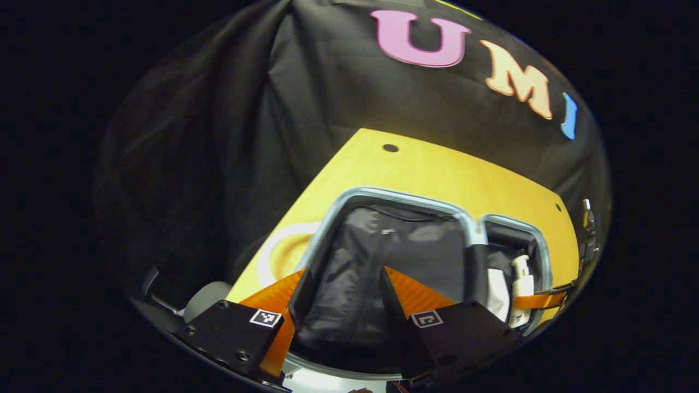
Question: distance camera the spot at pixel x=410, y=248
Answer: ~23.5 centimeters

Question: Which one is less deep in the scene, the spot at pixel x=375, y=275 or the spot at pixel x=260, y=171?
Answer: the spot at pixel x=375, y=275

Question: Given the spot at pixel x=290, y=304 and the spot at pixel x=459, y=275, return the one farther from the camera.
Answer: the spot at pixel x=459, y=275

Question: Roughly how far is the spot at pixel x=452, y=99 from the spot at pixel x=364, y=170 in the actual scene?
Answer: ~43.0 centimeters

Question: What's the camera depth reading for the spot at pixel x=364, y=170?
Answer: ~43.2 centimeters

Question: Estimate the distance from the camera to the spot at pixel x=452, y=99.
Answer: ~42.1 centimeters

